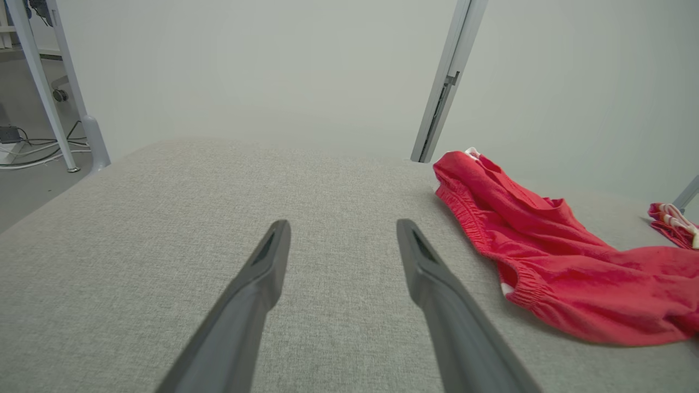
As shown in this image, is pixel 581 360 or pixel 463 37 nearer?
pixel 581 360

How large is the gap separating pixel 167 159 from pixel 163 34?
517mm

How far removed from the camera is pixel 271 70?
710mm

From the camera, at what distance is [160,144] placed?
1.400 feet

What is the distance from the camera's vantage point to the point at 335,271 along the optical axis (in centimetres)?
22.9

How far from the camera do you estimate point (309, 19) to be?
648mm

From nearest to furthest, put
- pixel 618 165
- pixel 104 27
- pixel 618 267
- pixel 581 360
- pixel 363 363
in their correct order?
1. pixel 363 363
2. pixel 581 360
3. pixel 618 267
4. pixel 104 27
5. pixel 618 165

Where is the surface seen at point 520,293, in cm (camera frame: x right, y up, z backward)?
(13.1, -6.5, -20.3)

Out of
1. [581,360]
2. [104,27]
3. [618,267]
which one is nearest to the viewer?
[581,360]

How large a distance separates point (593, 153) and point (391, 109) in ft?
2.233

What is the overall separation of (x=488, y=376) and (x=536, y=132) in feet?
3.168

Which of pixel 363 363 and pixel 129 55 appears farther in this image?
pixel 129 55

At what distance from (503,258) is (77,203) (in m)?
0.426

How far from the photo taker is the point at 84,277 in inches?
7.67

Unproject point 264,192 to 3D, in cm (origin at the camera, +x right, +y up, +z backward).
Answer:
(-10.0, 1.9, -31.6)

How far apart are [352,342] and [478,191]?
20.7 centimetres

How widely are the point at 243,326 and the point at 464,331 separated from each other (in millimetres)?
54

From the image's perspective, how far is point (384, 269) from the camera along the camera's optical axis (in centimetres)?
23.8

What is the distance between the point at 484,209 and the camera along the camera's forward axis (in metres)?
0.295

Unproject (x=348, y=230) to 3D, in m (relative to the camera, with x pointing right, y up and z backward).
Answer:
(-0.001, -0.022, -0.275)

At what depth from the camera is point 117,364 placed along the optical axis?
0.153 meters

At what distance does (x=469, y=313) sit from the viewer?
66mm

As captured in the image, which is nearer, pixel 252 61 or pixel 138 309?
pixel 138 309
